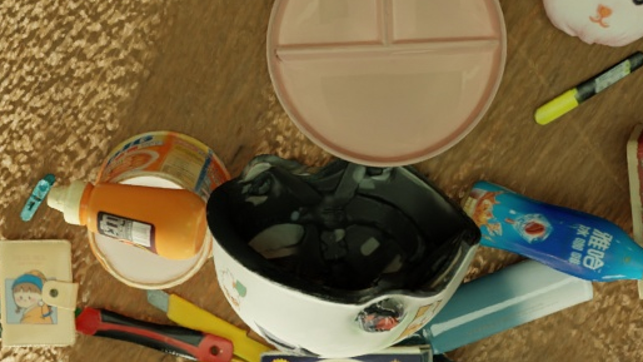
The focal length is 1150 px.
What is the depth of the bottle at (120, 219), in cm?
106.9
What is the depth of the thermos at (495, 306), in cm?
120.1
